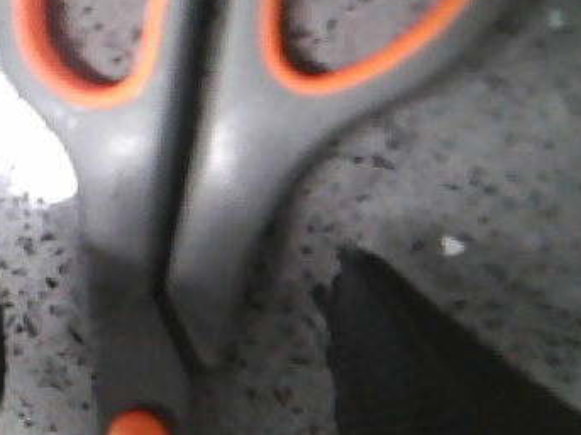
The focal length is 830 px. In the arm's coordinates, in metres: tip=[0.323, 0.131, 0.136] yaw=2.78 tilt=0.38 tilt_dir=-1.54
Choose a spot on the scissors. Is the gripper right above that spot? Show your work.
Scissors: at (183, 190)
Spot straight below the gripper: (189, 297)
Error right in the image ≈ 0.000 m
Error up in the image ≈ 0.017 m
Image right, in the arm's axes = (cos(yaw), sin(yaw)) = (cos(2.78), sin(2.78)) = (-0.935, 0.354)
Image up, in the arm's axes = (-sin(yaw), cos(yaw)) = (-0.354, -0.935)
Move = error right × image right + error up × image up = 0.000 × (-0.935, 0.354) + 0.017 × (-0.354, -0.935) = (-0.006, -0.016) m
Goal = tip + move = (0.323, 0.131) + (-0.006, -0.016) = (0.317, 0.115) m
Distance to move = √((-0.006)² + (-0.016)²) = 0.017 m
Lined up (within 0.02 m)? 0.017 < 0.02, so yes
